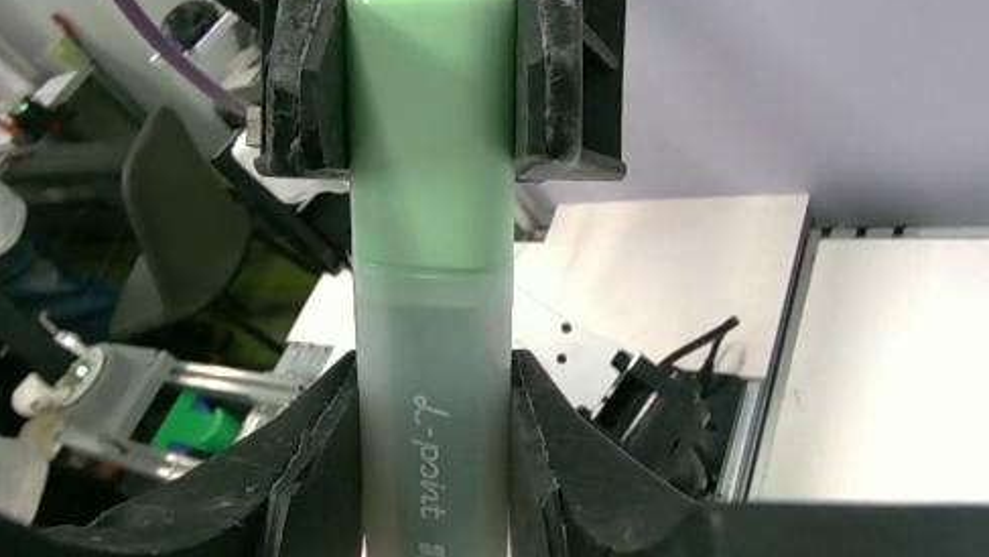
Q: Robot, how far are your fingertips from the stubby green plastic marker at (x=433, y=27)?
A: 70 mm.
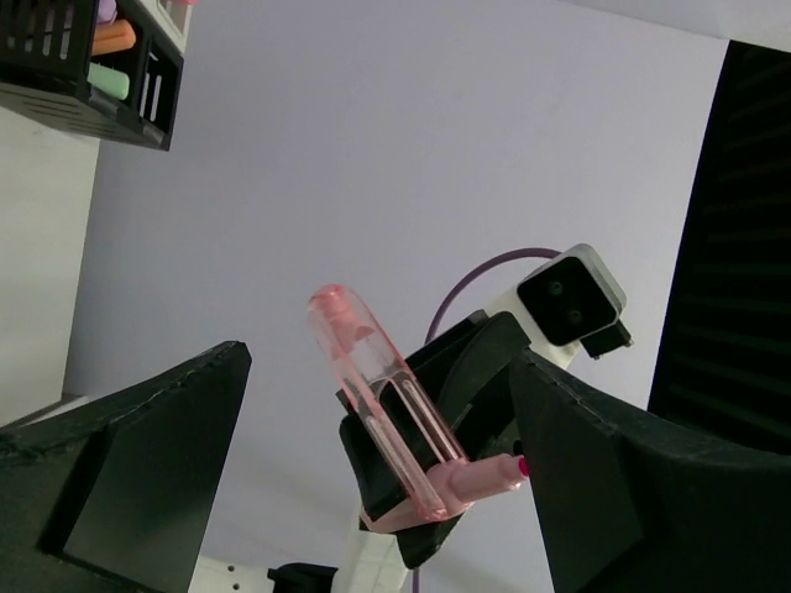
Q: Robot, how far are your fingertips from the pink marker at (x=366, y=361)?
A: 6 mm.
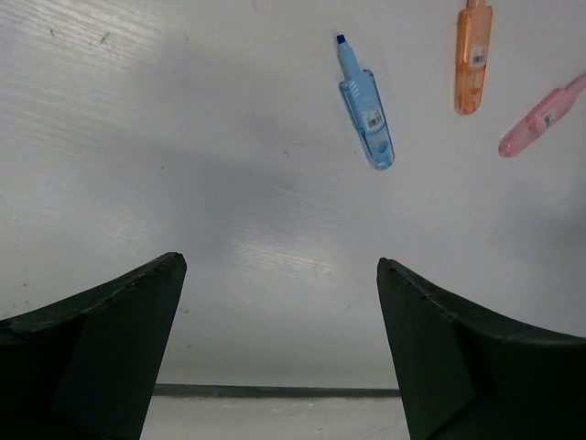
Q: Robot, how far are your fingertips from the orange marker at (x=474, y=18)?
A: 270 mm.
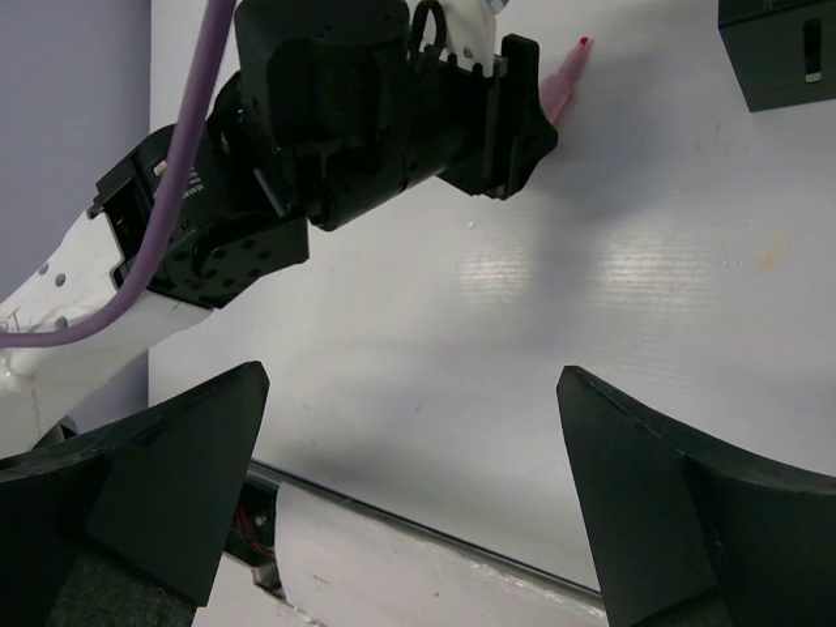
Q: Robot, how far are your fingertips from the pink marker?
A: 318 mm.
